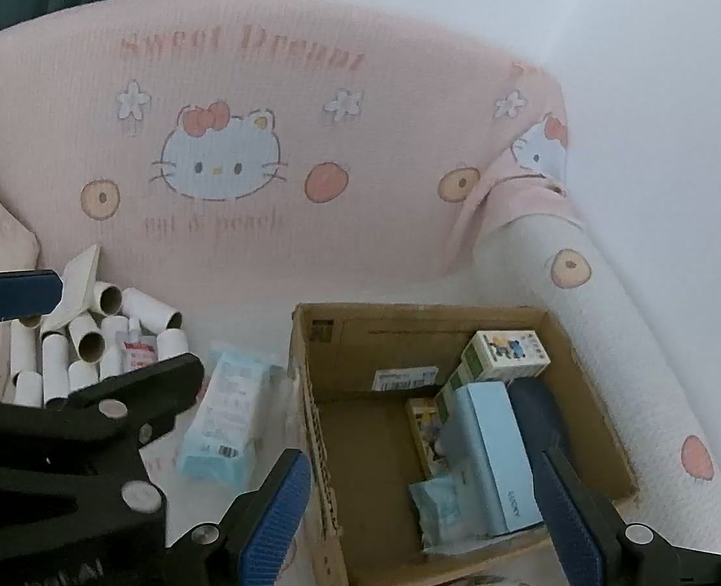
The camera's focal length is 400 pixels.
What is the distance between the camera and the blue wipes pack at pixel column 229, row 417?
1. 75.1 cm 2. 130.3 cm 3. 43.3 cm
3
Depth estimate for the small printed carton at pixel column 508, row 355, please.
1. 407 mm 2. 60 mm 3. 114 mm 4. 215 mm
1
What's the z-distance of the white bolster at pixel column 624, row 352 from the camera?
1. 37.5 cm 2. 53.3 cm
1
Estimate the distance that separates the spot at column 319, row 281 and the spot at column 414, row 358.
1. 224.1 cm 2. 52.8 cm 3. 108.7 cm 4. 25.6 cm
4
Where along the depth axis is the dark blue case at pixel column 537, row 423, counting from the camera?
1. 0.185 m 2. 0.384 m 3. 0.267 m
2
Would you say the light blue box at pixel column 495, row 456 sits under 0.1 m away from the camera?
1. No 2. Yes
1
